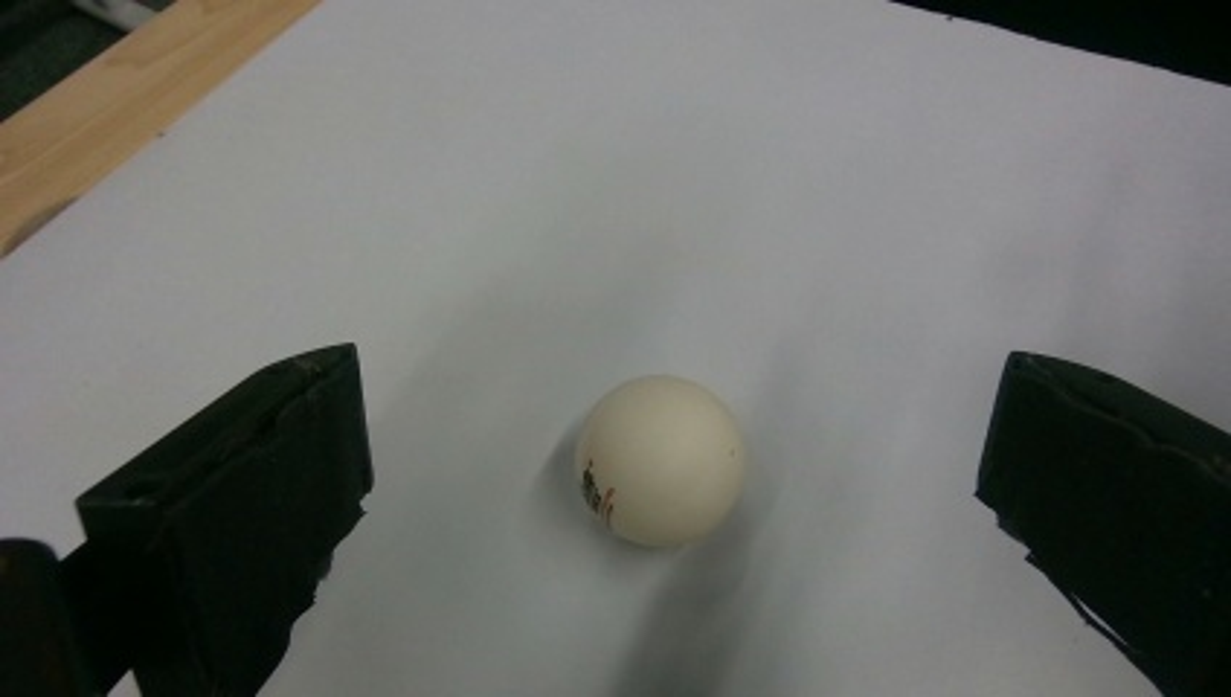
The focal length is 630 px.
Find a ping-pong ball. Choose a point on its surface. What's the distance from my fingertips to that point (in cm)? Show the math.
Where the fingertips would meet: at (669, 391), depth ≈ 11.4 cm
Ping-pong ball: at (660, 442), depth ≈ 13.4 cm
Ahead = object depth - fingertip depth = 13.4 - 11.4 = 2.0 cm
Right of the fingertips ≈ 0.0 cm
Down from the fingertips ≈ 1.2 cm
Distance = √(ahead² + right² + down²) = √(2.0² + 0.0² + 1.2²) = 2.3 cm
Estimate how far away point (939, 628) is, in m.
0.149
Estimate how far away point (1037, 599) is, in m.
0.151
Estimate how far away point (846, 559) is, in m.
0.157
